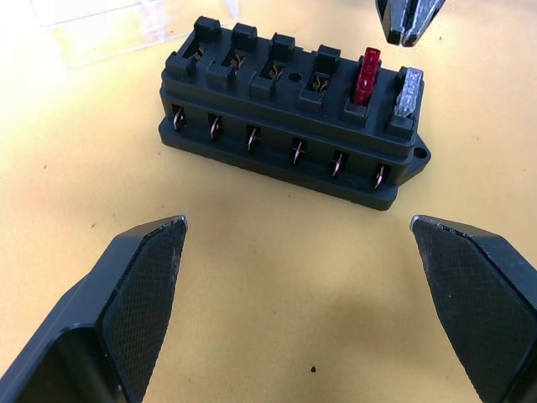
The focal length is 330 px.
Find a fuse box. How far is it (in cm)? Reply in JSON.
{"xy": [289, 118], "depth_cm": 11.2}
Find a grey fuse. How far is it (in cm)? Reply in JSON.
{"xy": [407, 90], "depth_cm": 11.0}
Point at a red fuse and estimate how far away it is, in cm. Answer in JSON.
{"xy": [368, 76], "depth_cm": 11.4}
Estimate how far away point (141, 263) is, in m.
0.07
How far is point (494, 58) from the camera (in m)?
0.17
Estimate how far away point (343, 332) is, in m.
0.10
